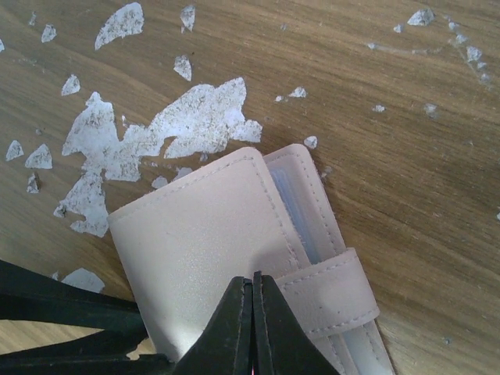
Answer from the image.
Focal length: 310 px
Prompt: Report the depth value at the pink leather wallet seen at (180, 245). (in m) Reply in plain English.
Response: The pink leather wallet seen at (180, 245) is at a depth of 0.105 metres.

